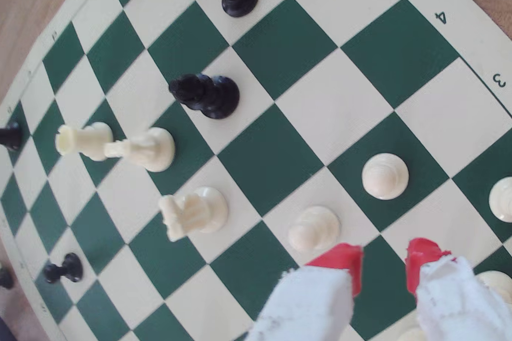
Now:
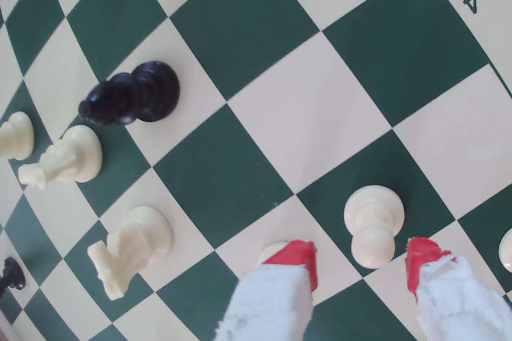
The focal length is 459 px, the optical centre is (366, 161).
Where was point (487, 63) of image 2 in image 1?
[458, 57]
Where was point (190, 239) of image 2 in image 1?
[242, 211]
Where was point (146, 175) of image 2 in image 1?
[210, 161]
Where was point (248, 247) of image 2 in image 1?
[290, 213]
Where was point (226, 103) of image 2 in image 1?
[274, 102]
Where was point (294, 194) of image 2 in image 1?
[325, 166]
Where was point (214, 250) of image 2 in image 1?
[261, 219]
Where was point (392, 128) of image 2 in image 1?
[394, 110]
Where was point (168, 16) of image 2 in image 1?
[230, 45]
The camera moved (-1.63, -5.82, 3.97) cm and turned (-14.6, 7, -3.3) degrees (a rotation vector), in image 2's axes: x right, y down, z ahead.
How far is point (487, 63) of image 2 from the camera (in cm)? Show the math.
Match in image 1: (458, 57)
Lens distortion: too large to triangulate
Depth ≈ 13.3 cm
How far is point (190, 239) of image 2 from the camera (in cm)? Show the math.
Match in image 1: (242, 211)
Lens distortion: too large to triangulate
Depth ≈ 14.9 cm
